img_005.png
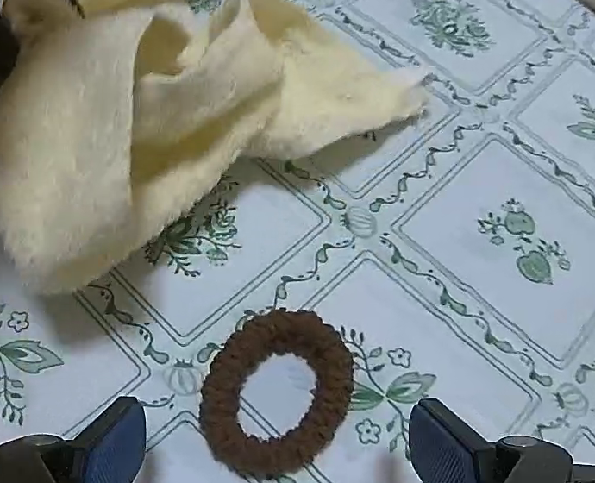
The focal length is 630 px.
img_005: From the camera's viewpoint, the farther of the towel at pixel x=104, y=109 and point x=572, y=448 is point x=572, y=448.
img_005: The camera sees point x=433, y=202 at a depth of 0.25 m.
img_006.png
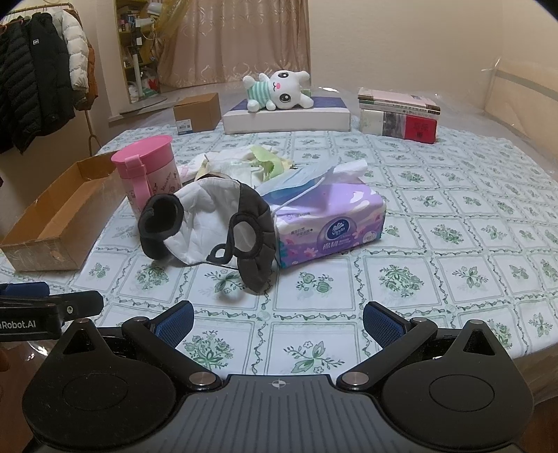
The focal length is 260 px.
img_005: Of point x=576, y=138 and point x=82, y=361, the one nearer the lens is point x=82, y=361.
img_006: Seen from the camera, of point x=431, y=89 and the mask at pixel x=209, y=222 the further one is point x=431, y=89.
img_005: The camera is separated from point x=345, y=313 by 0.22 m.
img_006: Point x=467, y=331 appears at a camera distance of 0.07 m.
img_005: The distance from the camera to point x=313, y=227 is 0.24 m.
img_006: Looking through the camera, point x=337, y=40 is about 1.15 m away.
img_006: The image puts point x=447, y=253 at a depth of 0.30 m.
